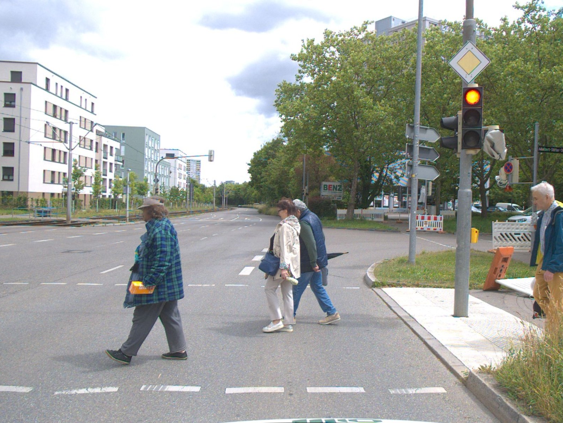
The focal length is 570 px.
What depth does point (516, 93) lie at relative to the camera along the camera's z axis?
37350mm

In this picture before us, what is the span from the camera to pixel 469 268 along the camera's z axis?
44.4ft

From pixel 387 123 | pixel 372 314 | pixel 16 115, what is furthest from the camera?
pixel 16 115

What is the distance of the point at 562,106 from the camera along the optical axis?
34.8 metres

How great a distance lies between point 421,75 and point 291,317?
8841 mm

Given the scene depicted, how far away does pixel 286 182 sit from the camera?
65.1 metres

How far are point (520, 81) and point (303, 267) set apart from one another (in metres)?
33.6

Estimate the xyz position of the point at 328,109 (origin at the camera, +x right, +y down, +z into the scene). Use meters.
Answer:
(3.60, -7.37, 42.87)

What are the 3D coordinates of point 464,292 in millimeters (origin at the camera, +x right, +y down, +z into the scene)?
(3350, 1411, 10268)

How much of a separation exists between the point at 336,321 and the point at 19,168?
7228 centimetres

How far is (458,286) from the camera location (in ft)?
35.5

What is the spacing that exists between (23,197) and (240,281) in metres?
62.6

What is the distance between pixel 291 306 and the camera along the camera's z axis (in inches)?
278

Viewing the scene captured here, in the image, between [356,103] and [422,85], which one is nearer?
[422,85]

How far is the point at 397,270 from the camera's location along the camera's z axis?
12.4 metres

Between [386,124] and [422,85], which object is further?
[386,124]

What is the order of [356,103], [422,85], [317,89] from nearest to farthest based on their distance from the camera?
[422,85] → [356,103] → [317,89]

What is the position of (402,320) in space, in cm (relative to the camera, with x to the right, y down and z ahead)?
(167, 142, 775)

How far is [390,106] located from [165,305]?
3827cm

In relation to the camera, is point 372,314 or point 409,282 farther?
point 409,282

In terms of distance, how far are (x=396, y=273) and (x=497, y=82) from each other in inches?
1090

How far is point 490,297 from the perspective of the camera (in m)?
9.81

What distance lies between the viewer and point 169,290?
5.51 m
